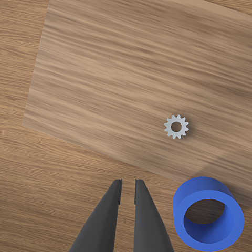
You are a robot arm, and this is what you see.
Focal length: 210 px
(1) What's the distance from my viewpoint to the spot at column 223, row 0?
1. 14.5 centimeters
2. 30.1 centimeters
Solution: 2
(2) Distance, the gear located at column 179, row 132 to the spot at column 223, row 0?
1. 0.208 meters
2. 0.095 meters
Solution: 1
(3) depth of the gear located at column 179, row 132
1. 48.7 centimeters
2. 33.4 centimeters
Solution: 2
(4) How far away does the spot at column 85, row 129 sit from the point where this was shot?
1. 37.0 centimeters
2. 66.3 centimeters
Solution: 1
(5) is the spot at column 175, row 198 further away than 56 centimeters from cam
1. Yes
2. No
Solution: 2
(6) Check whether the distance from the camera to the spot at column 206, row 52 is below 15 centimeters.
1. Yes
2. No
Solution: 2
